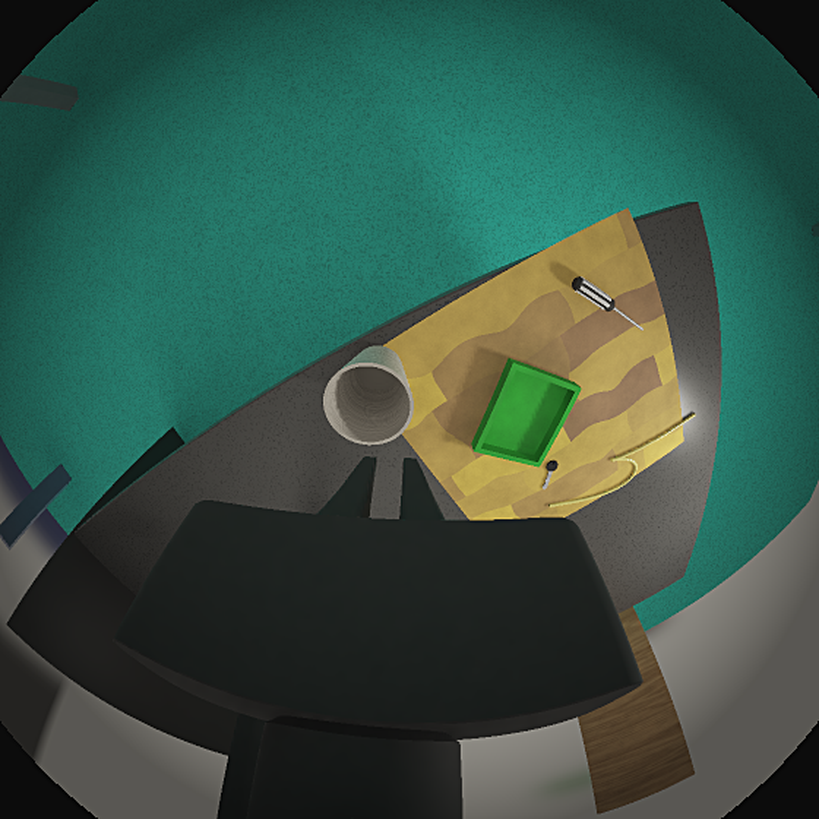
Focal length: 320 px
Relative to the jaws, the side-to-side position of the tray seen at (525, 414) is fifteen centimetres to the right.
The camera is separated from the key by forty-two centimetres.
To be in line with the key, the fingertips should slide twenty-one centimetres to the right.
In the gripper frame, the vertical correction needed to align with the key is seventeen centimetres down.
